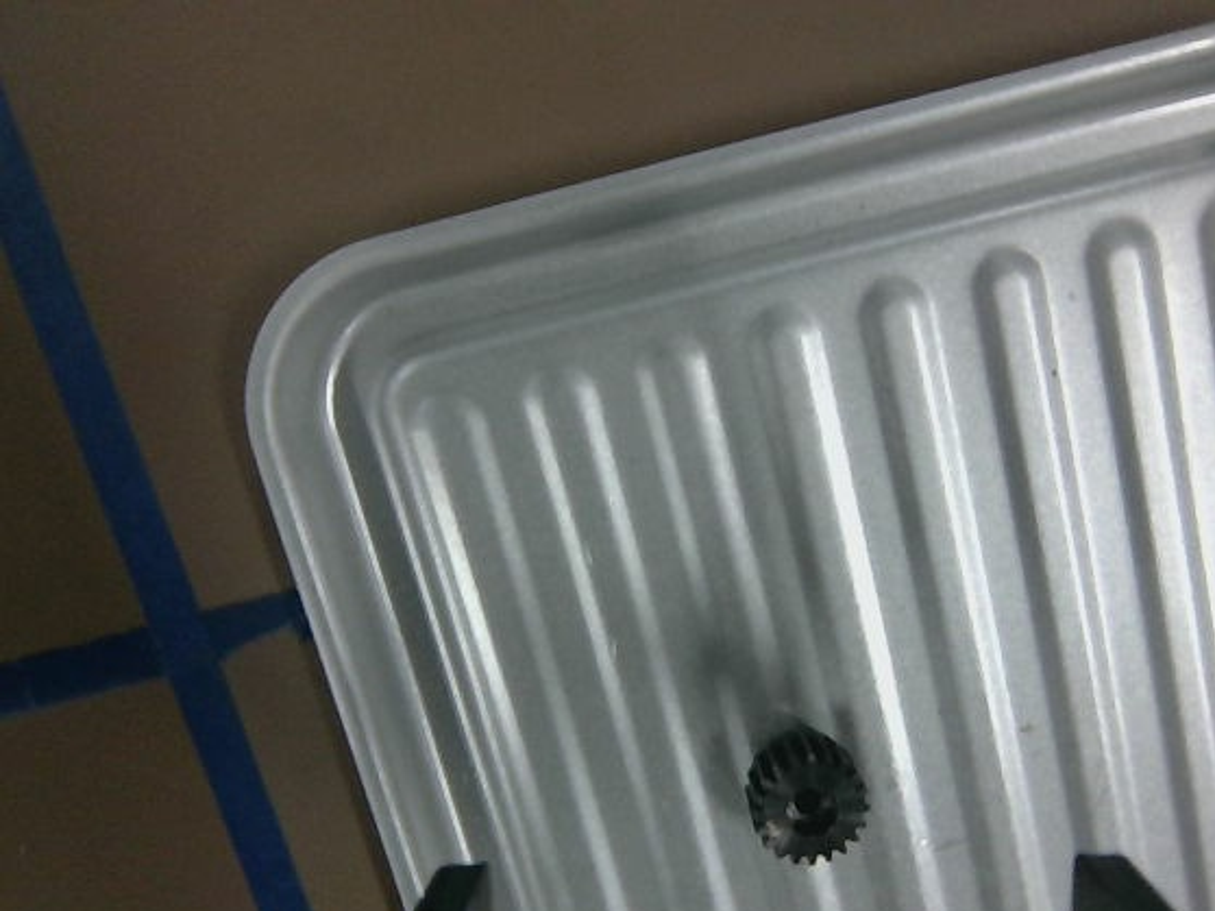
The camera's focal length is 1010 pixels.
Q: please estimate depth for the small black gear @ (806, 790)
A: 7.2 in or so.
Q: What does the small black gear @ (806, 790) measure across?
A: I'd estimate 0.8 in.
